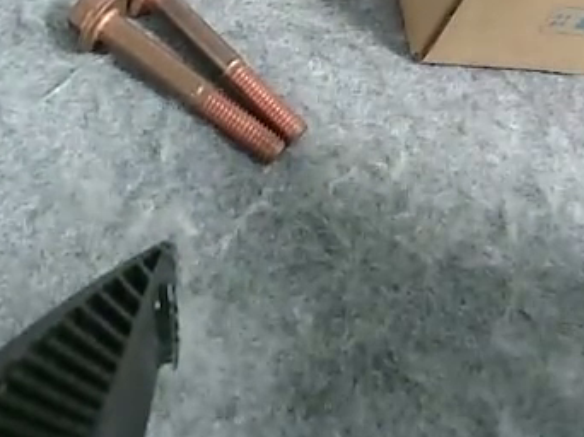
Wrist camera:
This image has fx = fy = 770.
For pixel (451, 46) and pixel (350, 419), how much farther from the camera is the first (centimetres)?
roughly 6.2 centimetres

